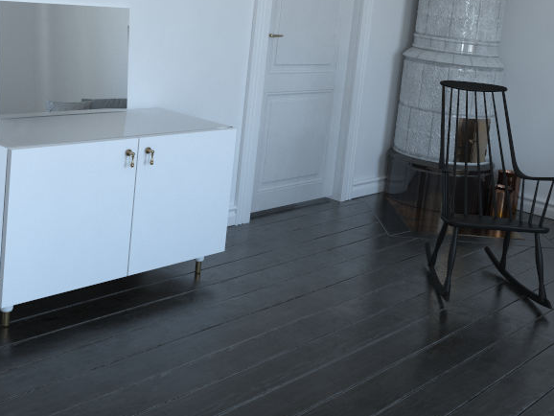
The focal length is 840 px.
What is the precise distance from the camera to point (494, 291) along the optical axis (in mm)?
4380

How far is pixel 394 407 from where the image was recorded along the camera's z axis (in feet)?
10.2

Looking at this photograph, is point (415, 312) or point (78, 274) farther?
point (415, 312)

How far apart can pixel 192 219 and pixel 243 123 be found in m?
1.09

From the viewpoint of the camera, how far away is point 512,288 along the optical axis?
4.46 metres

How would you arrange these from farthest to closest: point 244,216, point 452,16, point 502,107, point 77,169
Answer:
point 502,107
point 452,16
point 244,216
point 77,169

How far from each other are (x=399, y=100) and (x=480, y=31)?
2.75ft

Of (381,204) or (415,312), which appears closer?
(415,312)

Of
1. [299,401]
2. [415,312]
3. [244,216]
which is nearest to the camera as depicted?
[299,401]

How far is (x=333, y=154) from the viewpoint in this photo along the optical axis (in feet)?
18.9

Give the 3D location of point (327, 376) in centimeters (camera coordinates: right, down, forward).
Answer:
(19, 63, 330)

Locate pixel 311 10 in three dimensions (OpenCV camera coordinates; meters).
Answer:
(0.22, -1.24, 5.20)

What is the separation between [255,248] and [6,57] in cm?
172

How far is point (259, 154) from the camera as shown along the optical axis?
5173mm

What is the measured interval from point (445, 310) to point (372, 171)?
7.06 feet

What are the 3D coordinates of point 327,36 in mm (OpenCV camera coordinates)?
(326, -1106, 5386)

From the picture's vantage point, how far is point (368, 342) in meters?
3.63

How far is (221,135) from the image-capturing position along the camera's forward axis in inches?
156

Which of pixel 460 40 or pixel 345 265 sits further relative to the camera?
pixel 460 40

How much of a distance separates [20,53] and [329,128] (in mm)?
2478

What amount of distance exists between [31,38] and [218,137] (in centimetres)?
94

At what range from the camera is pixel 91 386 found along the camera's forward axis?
305cm

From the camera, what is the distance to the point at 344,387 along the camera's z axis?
3224 millimetres
